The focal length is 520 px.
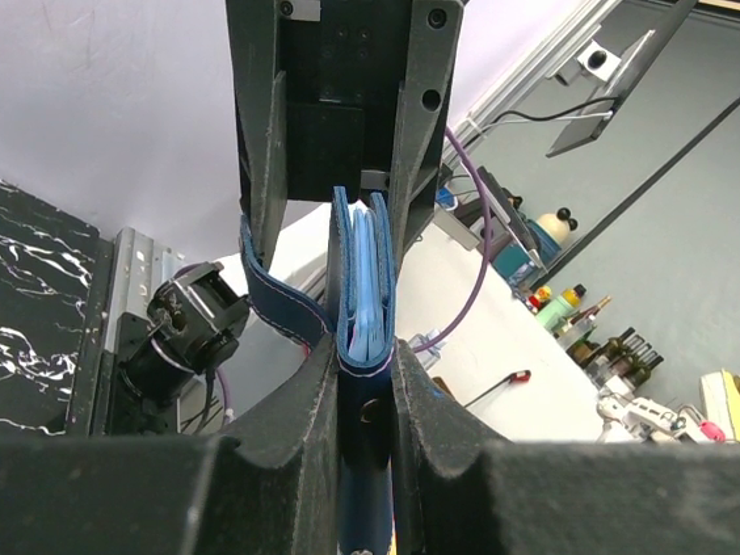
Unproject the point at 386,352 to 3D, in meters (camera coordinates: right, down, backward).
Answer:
(0.003, 0.015, -0.106)

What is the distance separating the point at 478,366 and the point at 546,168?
1.406 m

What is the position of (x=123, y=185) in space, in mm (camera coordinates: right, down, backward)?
(-330, -123, -687)

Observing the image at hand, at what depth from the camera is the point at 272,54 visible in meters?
0.205

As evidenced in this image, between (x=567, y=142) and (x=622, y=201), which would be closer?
(x=567, y=142)

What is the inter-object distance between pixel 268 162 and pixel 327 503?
0.492 ft

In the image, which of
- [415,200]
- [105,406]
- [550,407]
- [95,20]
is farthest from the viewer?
[550,407]

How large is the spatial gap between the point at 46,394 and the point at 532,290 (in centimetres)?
276.3

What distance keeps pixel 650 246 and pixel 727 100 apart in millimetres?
983

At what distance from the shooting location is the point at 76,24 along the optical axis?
56.3cm

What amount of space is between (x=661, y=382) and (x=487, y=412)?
0.812 m

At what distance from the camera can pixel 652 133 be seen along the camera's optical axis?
9.783 feet

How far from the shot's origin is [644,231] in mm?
2732

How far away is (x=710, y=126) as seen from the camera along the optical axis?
278.7 centimetres

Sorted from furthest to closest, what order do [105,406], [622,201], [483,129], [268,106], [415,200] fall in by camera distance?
1. [622,201]
2. [483,129]
3. [105,406]
4. [415,200]
5. [268,106]

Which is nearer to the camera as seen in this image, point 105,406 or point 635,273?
point 105,406

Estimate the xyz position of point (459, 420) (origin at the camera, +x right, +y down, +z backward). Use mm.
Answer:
(14, 23, -82)

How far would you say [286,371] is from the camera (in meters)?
0.775

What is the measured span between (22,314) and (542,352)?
2403 mm

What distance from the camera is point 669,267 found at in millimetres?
2575

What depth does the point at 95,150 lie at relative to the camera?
646 mm

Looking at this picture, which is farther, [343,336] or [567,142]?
[567,142]

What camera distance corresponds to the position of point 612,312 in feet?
8.582
